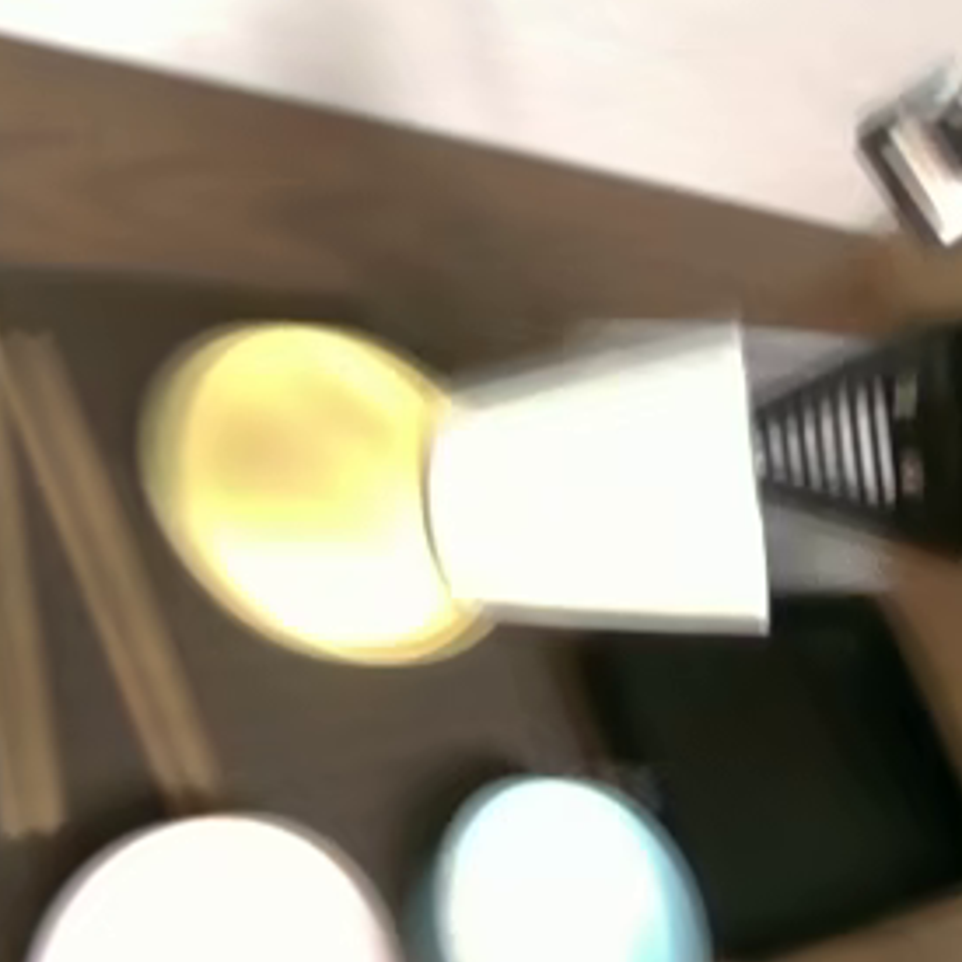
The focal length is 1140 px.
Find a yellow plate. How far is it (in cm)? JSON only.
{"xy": [292, 411], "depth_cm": 58.1}
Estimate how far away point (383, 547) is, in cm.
57.1
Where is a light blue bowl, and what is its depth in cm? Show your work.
Pixel: (666, 897)
Endpoints: (411, 925), (704, 925)
Span in the image = 704 - 411 = 293 px
Actual span ≈ 13.2 cm
Distance = focal length * actual span / span in the image = 1140 * 13.2 / 293 = 51.4 cm
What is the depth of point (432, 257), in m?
0.727
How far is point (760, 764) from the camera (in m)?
0.643
